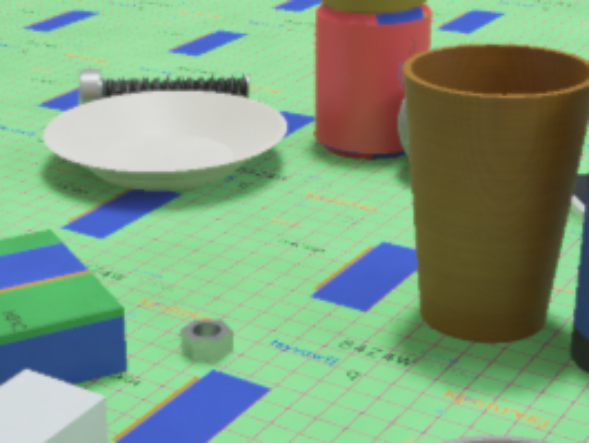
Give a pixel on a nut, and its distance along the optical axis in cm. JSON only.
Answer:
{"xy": [207, 339], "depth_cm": 52.3}

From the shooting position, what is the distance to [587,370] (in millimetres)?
522

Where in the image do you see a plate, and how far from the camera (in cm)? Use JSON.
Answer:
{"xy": [165, 136], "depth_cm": 77.2}

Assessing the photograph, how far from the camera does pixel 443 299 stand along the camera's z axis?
0.543 meters

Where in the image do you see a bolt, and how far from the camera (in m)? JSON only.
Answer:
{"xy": [110, 90], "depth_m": 0.810}

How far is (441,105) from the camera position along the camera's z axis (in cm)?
50.2

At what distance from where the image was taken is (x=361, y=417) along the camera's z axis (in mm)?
489

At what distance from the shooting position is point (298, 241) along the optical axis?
639 mm
